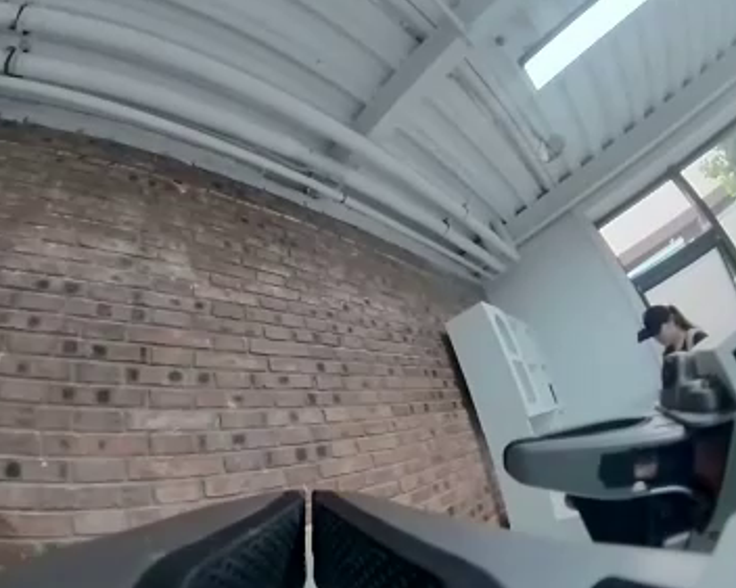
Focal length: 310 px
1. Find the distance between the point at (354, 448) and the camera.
100.2 cm.
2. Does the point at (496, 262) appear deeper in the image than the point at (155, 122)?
Yes.
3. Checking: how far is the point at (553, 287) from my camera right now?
251.4 cm.
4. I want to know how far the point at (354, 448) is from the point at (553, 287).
225.6 cm.
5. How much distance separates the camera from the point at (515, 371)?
155.4 cm.
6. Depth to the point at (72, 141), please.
83.1 cm.
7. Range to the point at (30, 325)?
49.1 cm.
